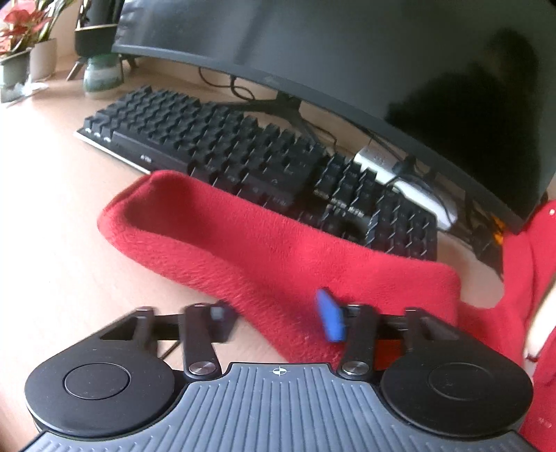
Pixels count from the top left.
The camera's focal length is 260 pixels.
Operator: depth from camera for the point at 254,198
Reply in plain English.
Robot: 20.7 cm, roughly.
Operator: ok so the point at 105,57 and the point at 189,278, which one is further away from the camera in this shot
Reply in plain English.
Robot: The point at 105,57, by depth.
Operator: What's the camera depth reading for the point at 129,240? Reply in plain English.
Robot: Estimated at 13.0 cm.
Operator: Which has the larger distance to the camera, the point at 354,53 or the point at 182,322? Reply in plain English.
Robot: The point at 354,53 sits farther back.
